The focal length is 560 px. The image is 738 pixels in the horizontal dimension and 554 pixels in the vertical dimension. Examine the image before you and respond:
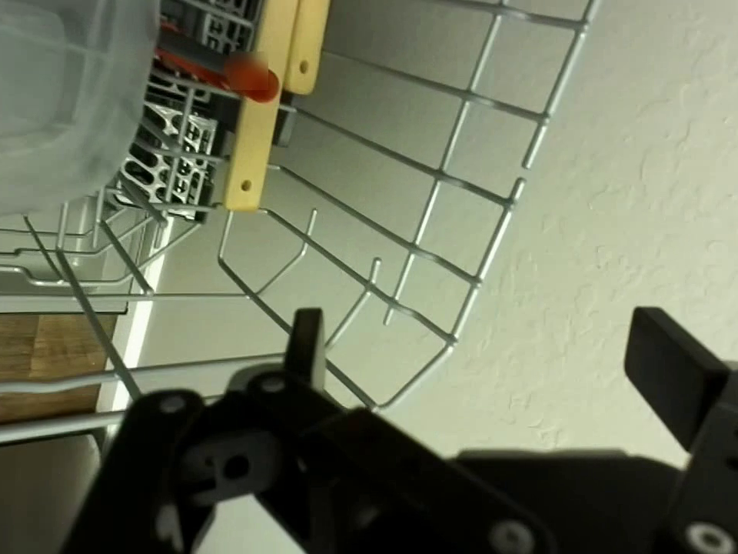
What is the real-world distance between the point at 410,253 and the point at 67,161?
167 mm

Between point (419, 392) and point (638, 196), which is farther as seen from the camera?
point (419, 392)

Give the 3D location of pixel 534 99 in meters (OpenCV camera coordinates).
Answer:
(0.117, -0.126, 0.399)

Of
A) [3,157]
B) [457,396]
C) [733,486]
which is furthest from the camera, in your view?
[457,396]

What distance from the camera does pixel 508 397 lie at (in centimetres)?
41.1

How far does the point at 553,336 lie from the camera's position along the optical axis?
38.7 cm

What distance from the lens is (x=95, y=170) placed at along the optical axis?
25.6 centimetres

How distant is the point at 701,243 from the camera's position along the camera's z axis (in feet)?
1.075

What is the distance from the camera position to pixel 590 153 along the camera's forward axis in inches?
14.59

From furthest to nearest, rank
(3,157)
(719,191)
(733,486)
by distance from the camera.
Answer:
(719,191) → (3,157) → (733,486)

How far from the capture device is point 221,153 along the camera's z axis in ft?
1.160

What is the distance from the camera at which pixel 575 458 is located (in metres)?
0.096

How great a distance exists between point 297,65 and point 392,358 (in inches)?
9.79

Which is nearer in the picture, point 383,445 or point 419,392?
point 383,445

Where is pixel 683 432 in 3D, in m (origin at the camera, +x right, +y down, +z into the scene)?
(0.074, 0.037, 0.133)

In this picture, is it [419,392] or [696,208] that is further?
[419,392]

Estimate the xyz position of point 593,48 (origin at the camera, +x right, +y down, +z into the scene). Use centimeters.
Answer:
(14.8, -15.1, 37.0)

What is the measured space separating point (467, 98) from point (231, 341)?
540 mm

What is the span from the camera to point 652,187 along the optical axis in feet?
1.131

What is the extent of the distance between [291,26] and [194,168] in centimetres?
10.4

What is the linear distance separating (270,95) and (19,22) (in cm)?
9.3

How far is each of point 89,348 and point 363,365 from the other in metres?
0.663

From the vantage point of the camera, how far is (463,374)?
439 millimetres
